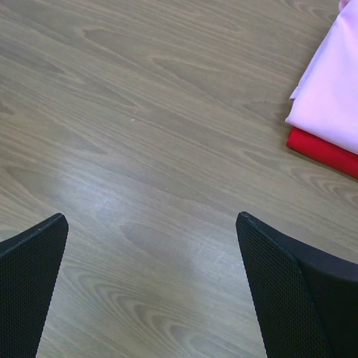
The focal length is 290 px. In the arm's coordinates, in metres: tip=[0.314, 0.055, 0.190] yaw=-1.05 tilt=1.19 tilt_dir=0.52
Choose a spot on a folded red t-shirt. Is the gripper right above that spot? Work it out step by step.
Folded red t-shirt: at (339, 159)
Going straight down, the gripper lands at: (159, 250)
Offset right in the image ~ 0.199 m
Offset up in the image ~ 0.090 m
Image right, in the arm's axes = (cos(yaw), sin(yaw)) = (cos(-1.05), sin(-1.05)) = (0.498, -0.867)
Image up, in the arm's axes = (-sin(yaw), cos(yaw)) = (0.867, 0.498)
Move = offset right * image right + offset up * image up = 0.199 * (0.498, -0.867) + 0.090 * (0.867, 0.498) = (0.177, -0.128) m
Goal = tip + move = (0.314, 0.055) + (0.177, -0.128) = (0.491, -0.073) m
Distance to move = sqrt(0.177**2 + (-0.128)**2) = 0.218 m
Lined up (within 0.02 m)? 0.218 >= 0.02, so no
